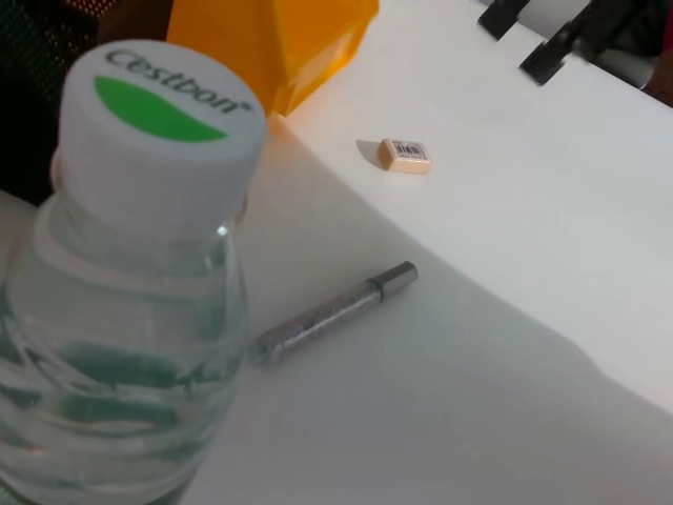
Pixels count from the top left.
How long is the small tan eraser @ column 401, row 157 from one end to the other? I need it in centimeters.

3.5

Along the viewing direction, how far away is the small tan eraser @ column 401, row 157? I need it in centimeters.

42.0

